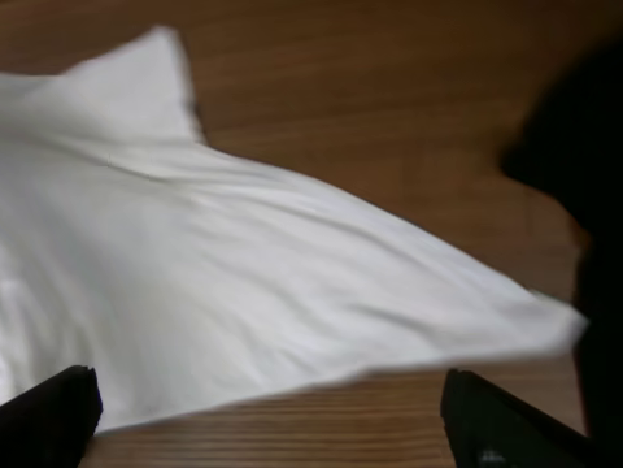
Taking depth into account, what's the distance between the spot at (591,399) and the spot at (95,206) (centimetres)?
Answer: Just about 53 centimetres.
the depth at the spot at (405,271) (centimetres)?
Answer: It's roughly 42 centimetres from the lens.
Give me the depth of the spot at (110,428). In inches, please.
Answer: The spot at (110,428) sits about 17 inches away.
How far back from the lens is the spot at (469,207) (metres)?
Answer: 0.43 metres or so.
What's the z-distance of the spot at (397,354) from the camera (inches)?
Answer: Roughly 16 inches from the viewpoint.
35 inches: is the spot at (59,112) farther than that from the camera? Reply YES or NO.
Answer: NO.
